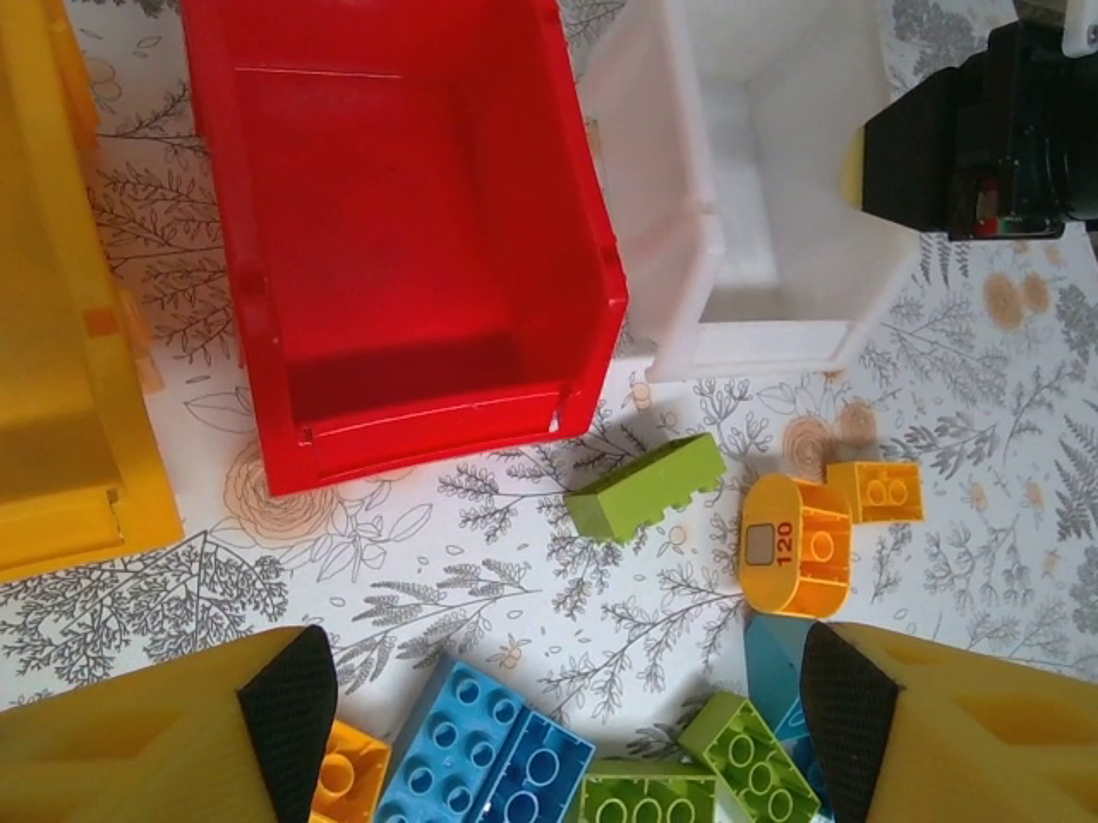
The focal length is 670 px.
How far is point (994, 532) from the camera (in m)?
0.41
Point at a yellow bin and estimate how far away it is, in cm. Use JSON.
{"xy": [60, 379], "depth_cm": 21.8}
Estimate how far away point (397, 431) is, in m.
0.23
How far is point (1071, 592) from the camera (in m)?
0.43
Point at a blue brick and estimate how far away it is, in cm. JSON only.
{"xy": [482, 755], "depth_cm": 23.9}
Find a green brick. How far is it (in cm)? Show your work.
Location: (647, 489)
Edges: (577, 528), (719, 452)
Size in the image = √((719 − 577)² + (528 − 452)²) = 161 px
True size ≈ 7.0 cm
Distance from the camera = focal length × true size ÷ size in the image = 670 × 7.0 ÷ 161 = 29.1 cm
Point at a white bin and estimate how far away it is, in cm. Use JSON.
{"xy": [755, 206], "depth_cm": 36.5}
